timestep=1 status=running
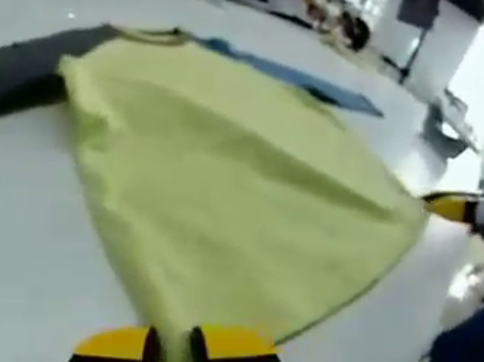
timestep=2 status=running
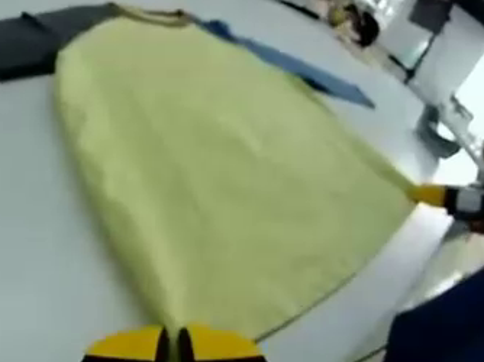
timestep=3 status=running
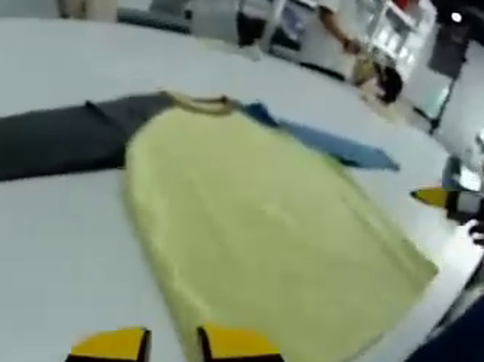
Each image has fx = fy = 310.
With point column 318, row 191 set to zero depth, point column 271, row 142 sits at 73 mm.
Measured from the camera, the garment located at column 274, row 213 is 326 mm away.
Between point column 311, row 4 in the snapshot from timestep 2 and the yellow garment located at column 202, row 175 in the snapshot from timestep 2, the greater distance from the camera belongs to point column 311, row 4 in the snapshot from timestep 2.
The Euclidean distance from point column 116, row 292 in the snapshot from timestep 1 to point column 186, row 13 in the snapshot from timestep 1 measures 685 mm.
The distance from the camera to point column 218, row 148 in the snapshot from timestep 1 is 243 mm.
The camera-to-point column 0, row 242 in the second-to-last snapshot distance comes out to 113 mm.
